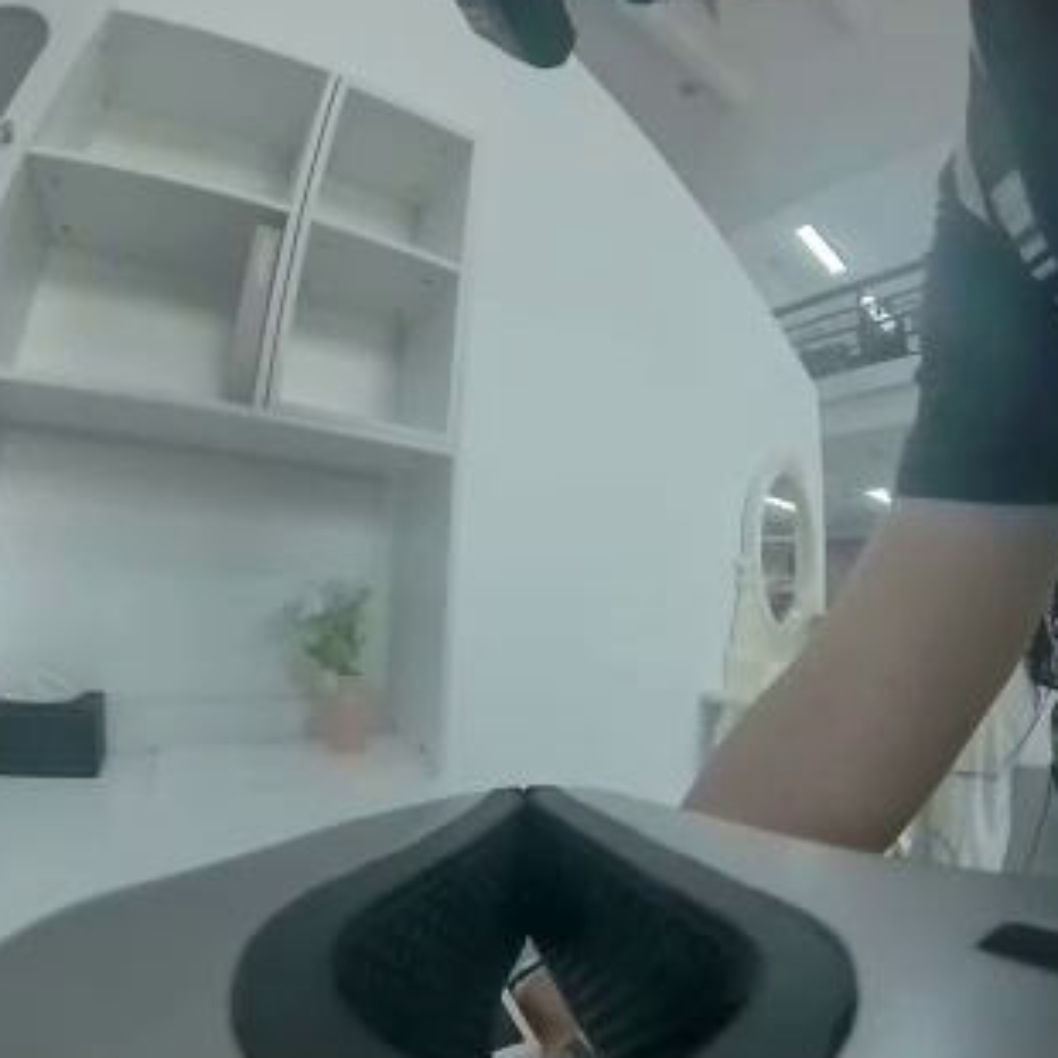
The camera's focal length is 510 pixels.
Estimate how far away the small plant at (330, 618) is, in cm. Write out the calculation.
Real size ≈ 14.4 cm
Edges: (326, 669), (334, 581)
Size in pixels = √((334 - 326)² + (669 - 581)²) = 88 px
Distance from the camera = focal length × real size / size in pixels = 510 × 14.4 / 88 = 83.5 cm
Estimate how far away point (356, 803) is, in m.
0.65
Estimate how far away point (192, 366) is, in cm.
78.4
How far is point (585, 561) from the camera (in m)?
1.28
